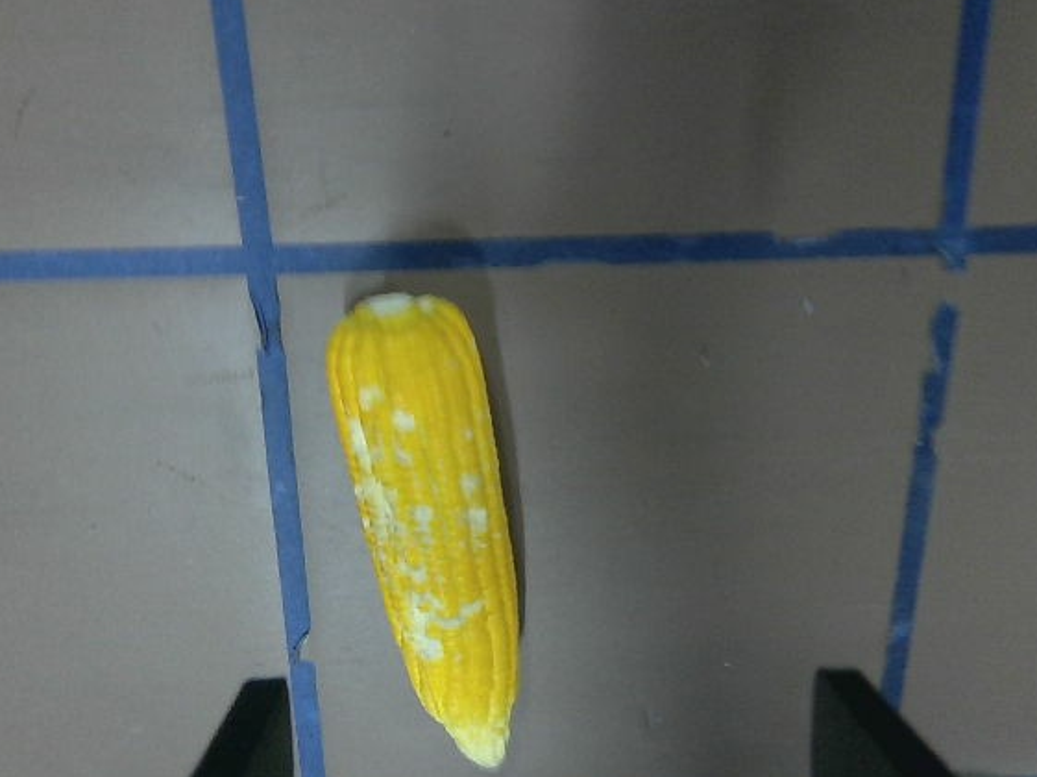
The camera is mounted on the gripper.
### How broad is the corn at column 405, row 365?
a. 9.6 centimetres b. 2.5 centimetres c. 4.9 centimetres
c

